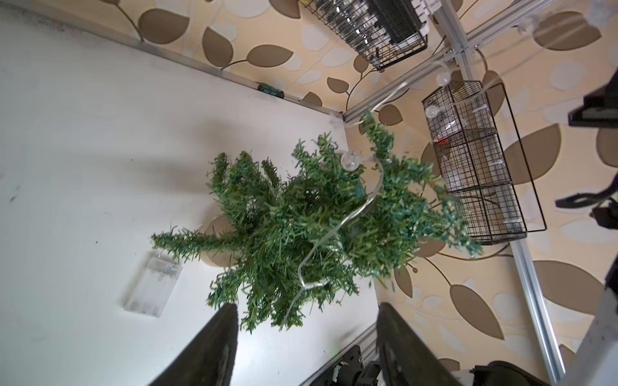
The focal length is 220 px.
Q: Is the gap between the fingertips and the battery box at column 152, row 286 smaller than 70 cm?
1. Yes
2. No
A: 1
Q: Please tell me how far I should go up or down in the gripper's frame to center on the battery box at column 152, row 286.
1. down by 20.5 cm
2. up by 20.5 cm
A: 1
